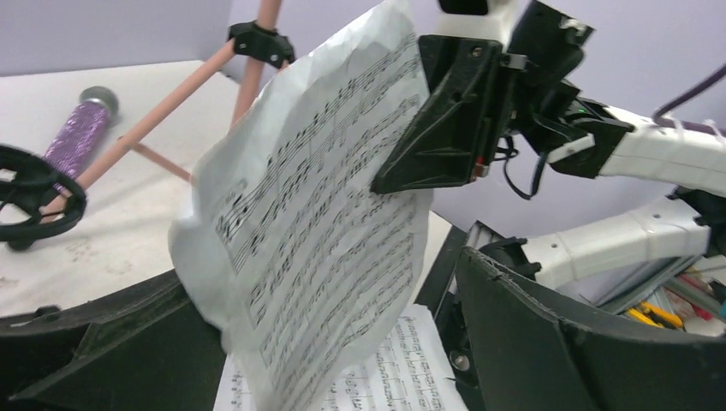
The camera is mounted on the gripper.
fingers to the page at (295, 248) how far About 0.035 m
